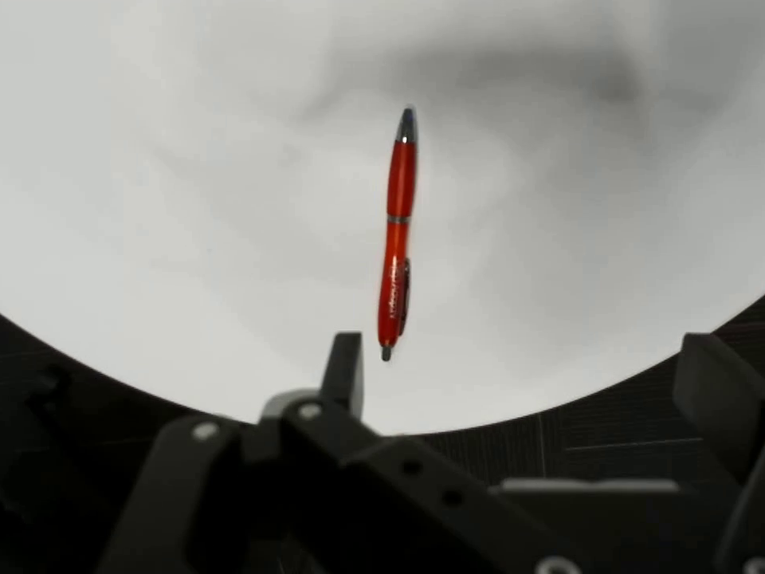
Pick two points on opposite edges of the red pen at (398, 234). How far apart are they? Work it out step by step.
Actual size ≈ 13.8 cm
Edge pixels: (389, 360), (408, 107)
Apparent size = √((408 - 389)² + (360 - 107)²) = 254 px
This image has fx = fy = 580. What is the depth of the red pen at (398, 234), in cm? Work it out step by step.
Distance from the camera = focal length × actual size / apparent size = 580 × 13.8 / 254 = 31.5 cm
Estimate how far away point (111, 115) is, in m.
0.296
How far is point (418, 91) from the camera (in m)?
0.283
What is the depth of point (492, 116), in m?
0.285
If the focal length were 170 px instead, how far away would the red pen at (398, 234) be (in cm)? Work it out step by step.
Distance from the camera = focal length × actual size / apparent size = 170 × 13.8 / 254 = 9.2 cm
